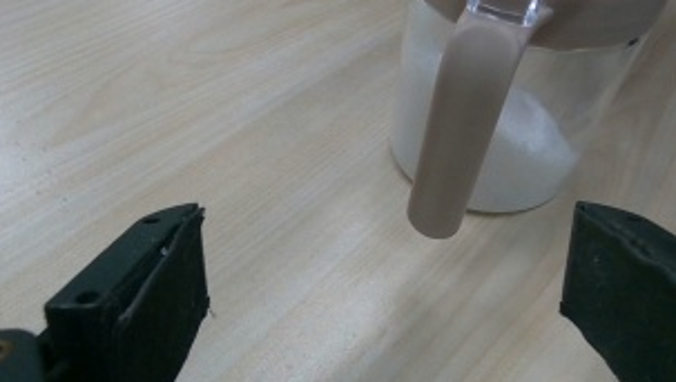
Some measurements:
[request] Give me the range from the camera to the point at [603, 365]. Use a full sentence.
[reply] The camera is separated from the point at [603, 365] by 15.0 cm.
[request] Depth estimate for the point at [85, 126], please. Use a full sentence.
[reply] From the viewpoint of this photo, the point at [85, 126] is 21.8 cm away.
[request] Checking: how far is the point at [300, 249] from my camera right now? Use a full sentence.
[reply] From the lens, the point at [300, 249] is about 17.8 cm away.
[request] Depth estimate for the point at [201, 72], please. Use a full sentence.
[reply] Relative to the camera, the point at [201, 72] sits at a depth of 24.8 cm.
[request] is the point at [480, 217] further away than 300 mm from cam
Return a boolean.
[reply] False
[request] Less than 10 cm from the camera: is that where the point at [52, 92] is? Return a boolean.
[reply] False
